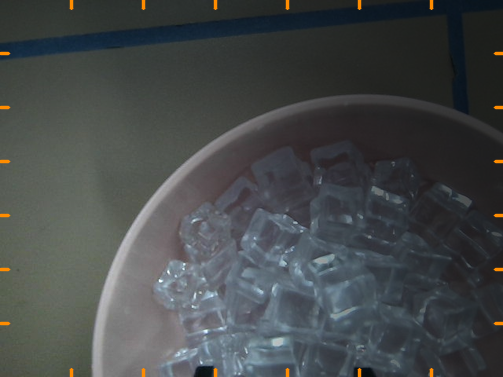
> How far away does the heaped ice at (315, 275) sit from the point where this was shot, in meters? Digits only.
0.158
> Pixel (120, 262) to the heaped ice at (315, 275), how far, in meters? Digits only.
0.080
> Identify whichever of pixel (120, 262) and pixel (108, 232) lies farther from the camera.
pixel (108, 232)
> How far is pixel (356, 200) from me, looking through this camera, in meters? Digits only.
0.174
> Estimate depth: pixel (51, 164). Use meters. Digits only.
0.223
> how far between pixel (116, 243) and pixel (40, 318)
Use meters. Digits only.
0.068
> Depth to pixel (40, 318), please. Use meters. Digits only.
0.228
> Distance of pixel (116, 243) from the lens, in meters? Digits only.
0.227
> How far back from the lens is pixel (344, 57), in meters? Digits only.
0.226
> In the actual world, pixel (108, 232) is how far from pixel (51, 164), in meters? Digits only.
0.054
